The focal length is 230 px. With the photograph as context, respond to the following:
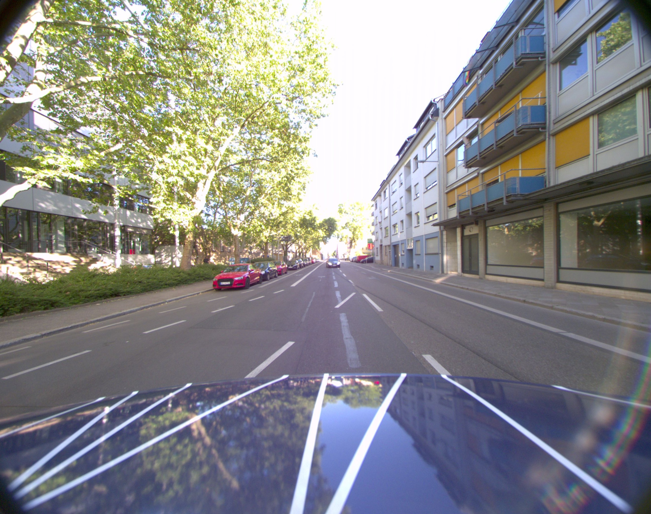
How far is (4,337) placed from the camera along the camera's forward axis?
17.5ft

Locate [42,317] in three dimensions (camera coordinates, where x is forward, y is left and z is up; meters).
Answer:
(6.85, 8.52, -1.74)

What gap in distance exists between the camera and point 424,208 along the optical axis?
2071cm

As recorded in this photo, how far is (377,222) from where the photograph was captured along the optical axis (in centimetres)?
4303

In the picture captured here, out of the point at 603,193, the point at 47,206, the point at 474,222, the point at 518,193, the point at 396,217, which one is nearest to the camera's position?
the point at 603,193

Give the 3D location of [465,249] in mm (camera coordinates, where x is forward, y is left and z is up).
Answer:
(14853, -9004, 671)

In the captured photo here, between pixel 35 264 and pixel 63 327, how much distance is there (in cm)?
1141

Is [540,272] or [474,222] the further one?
[474,222]

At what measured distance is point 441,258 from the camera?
1734 centimetres

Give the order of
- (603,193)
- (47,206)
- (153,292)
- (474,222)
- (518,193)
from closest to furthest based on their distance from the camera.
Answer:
(603,193)
(518,193)
(153,292)
(474,222)
(47,206)

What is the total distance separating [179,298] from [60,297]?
142 inches

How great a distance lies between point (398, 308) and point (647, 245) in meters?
19.7

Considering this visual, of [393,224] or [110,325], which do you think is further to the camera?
[393,224]

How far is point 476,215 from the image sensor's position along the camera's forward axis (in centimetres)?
1161

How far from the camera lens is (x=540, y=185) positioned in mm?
9041

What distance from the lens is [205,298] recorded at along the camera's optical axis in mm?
10764

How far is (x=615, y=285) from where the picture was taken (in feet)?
23.1

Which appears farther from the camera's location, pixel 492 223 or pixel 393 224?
pixel 393 224

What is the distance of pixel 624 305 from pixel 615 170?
160 inches

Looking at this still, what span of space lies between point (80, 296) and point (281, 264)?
15.3 m

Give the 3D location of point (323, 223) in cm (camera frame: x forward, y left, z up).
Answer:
(4953, 64, 771)

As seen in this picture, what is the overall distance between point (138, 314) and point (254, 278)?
6.22 m

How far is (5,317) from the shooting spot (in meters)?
6.21
